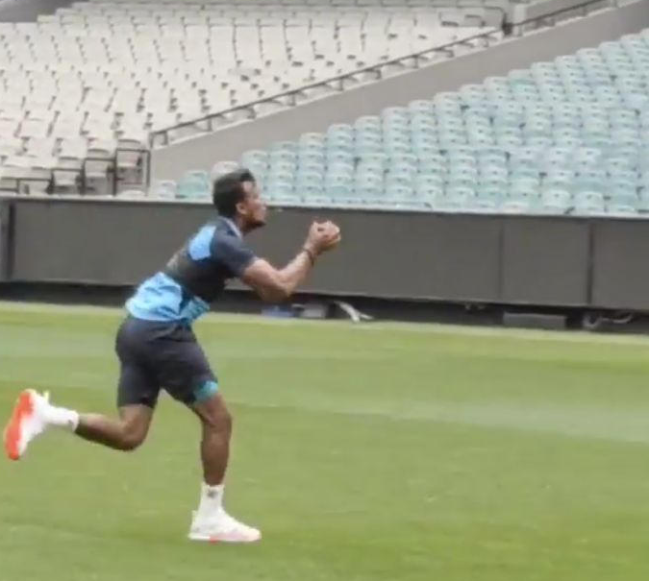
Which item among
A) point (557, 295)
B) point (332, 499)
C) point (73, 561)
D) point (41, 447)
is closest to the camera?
point (73, 561)

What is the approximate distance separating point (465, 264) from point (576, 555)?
31752mm

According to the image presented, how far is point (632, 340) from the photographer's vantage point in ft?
153

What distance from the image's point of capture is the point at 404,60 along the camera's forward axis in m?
72.9

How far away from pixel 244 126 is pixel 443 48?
556 cm

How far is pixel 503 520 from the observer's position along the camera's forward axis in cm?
2097

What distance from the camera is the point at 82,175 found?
6543cm

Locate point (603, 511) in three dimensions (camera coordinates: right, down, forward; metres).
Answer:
(1.43, 1.13, 21.64)

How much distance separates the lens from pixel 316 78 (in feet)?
240

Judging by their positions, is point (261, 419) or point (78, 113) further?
point (78, 113)

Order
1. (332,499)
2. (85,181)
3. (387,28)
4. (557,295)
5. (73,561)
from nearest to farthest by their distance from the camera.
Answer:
(73,561) → (332,499) → (557,295) → (85,181) → (387,28)

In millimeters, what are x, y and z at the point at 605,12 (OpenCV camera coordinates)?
(5125, -5090, 77173)

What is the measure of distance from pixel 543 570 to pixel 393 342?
27151mm

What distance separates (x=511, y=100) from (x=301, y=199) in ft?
30.9

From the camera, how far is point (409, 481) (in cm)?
2386

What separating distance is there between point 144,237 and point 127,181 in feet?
38.9

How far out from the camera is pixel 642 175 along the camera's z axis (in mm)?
56560

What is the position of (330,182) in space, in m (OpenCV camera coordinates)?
(0.08, -1.55, 60.91)

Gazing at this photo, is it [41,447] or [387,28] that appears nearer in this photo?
[41,447]

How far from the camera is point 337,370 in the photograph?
126 feet

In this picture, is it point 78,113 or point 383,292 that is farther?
point 78,113

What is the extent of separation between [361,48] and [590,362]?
1410 inches

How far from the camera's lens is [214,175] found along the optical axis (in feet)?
208
